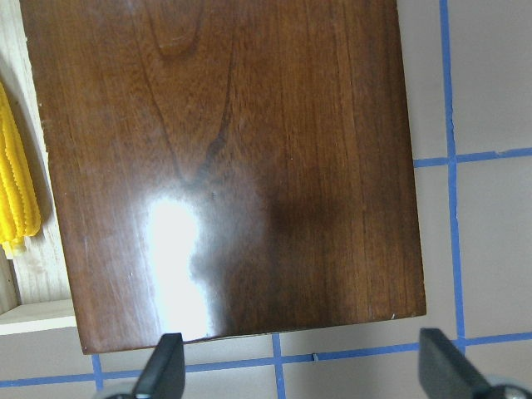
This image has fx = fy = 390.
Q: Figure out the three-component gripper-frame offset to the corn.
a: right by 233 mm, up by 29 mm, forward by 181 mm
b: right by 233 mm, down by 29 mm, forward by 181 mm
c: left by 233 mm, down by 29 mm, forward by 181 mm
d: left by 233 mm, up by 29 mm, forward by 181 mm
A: d
